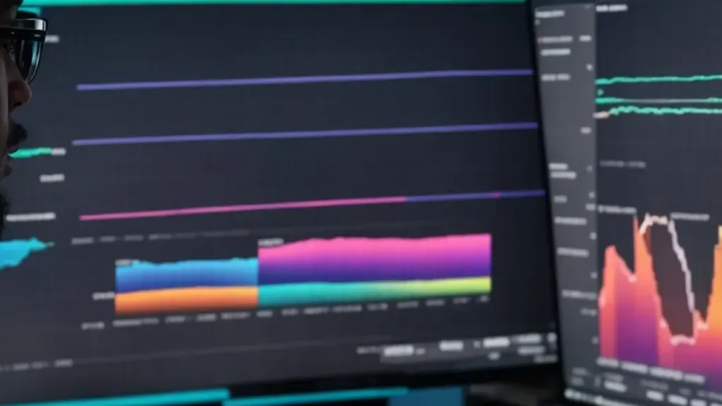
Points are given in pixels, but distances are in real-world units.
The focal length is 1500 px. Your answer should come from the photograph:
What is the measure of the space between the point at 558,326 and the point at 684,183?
0.78 feet

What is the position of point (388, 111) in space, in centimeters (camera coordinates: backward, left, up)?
(-167, -3, 10)

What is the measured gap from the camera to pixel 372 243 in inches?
65.3

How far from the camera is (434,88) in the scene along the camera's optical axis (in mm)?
1696

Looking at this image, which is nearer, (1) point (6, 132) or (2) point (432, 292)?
(1) point (6, 132)

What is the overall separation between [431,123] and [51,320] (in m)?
0.48

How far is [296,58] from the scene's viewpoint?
64.1 inches

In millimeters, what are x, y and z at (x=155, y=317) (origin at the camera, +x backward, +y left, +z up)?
(-1557, 214, -119)

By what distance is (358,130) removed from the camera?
1661 millimetres

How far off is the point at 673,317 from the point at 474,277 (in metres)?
0.26

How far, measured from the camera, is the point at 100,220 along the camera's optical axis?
1.54m

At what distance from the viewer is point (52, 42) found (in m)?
1.52

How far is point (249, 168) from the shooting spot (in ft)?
5.26

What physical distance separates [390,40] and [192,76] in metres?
0.23

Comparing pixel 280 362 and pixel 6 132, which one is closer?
pixel 6 132

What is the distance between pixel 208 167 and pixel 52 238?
0.60ft

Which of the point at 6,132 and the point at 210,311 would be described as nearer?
the point at 6,132

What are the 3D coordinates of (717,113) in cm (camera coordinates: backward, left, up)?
(-147, -34, 8)

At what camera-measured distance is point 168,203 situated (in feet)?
5.14

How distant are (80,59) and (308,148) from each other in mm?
269

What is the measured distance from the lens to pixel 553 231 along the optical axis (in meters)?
1.65
